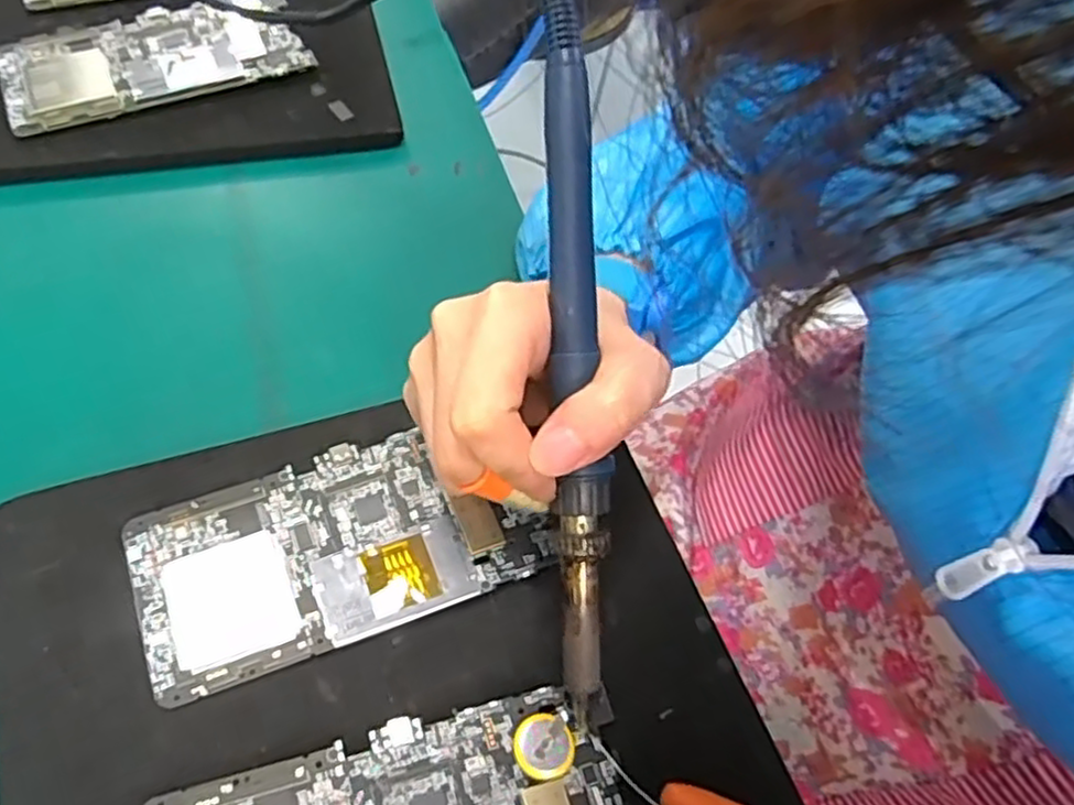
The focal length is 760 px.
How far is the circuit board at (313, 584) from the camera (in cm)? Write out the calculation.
Opposite edges: (145, 662), (538, 518)
Actual span ≈ 15.7 cm
Span in the image = √((538 - 145)² + (662 - 518)²) = 419 px
Depth = focal length × actual span / span in the image = 760 × 15.7 / 419 = 28.5 cm
